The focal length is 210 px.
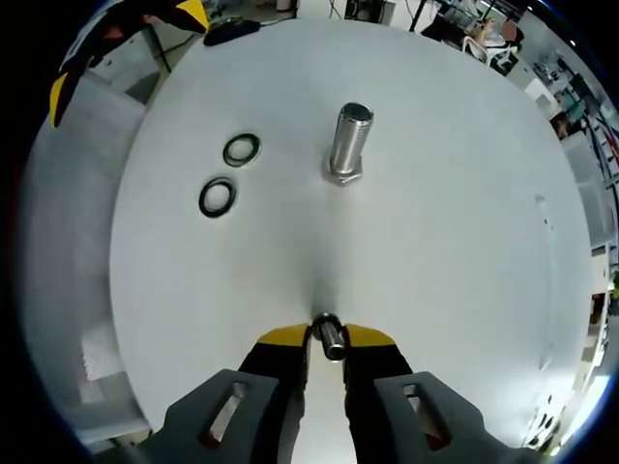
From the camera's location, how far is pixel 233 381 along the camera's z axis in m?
0.053

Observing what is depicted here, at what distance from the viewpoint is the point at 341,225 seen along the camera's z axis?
0.150 m

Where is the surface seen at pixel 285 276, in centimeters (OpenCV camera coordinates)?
(-2.3, 2.8, 14.0)

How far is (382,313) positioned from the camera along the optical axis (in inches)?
5.40

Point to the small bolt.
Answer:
(330, 337)

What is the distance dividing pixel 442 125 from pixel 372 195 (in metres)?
0.143

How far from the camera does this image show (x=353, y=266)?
0.472ft

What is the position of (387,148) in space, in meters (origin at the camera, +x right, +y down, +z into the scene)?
(0.062, -0.080, 0.167)

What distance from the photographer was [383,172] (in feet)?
0.529

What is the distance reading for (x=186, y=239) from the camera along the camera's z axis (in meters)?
0.142

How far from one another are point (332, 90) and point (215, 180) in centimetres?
15.3

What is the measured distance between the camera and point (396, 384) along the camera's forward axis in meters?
0.054

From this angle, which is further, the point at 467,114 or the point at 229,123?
the point at 467,114

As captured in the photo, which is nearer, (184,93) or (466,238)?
(466,238)

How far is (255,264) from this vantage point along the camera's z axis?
14.1 cm

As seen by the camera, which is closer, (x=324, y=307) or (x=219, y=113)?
(x=324, y=307)

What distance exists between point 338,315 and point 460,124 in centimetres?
26.5

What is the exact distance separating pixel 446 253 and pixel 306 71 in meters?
0.251
